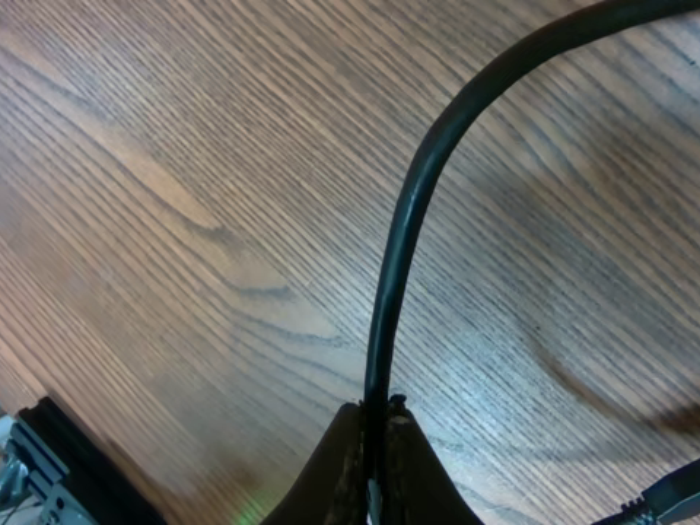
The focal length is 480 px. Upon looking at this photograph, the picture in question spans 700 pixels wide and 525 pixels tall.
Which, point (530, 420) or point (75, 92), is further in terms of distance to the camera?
point (75, 92)

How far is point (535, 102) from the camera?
0.445ft

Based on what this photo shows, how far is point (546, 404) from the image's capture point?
0.161m

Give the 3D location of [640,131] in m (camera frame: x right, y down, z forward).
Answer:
(0.080, -0.036, 0.125)

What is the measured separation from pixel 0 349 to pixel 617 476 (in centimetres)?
37.8

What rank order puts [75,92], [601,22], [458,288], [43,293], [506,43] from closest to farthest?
[601,22] → [506,43] → [458,288] → [75,92] → [43,293]

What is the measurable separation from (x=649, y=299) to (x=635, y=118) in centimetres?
5.3

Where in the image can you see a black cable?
(403, 250)

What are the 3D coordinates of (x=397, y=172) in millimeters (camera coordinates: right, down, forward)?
(17, -31, 163)

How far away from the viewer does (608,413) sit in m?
0.152

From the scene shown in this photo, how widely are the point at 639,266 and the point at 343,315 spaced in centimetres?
10.7

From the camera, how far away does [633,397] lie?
0.480 feet

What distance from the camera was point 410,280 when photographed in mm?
173

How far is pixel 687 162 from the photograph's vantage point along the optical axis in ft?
0.399

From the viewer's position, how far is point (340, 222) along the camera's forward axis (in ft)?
0.589

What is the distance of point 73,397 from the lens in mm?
312

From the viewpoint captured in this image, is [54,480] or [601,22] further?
[54,480]

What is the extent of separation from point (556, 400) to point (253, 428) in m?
0.148
